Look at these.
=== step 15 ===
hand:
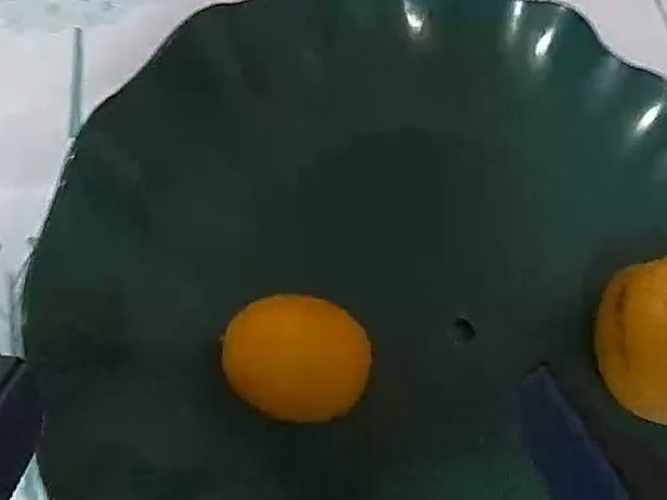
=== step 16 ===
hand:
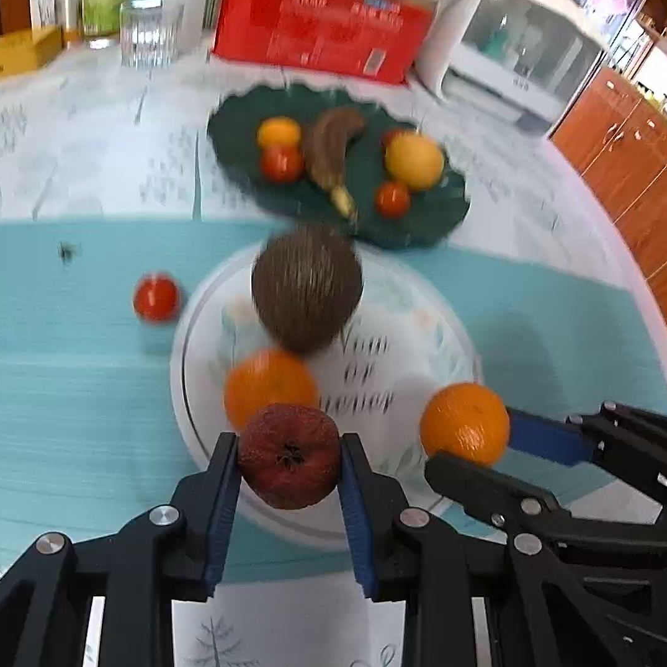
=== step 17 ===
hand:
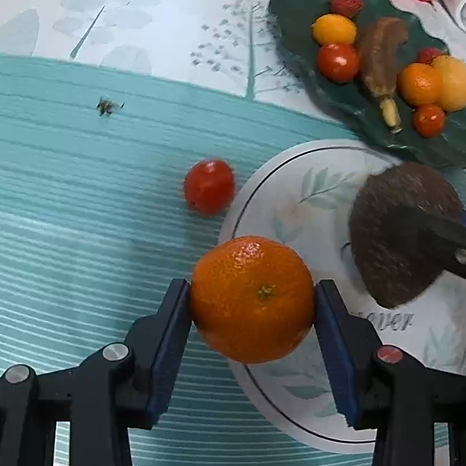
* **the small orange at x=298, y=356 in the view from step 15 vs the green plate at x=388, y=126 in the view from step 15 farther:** green plate
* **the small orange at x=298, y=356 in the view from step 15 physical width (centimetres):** 4
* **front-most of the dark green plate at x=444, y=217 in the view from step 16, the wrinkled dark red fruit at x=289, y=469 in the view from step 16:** wrinkled dark red fruit
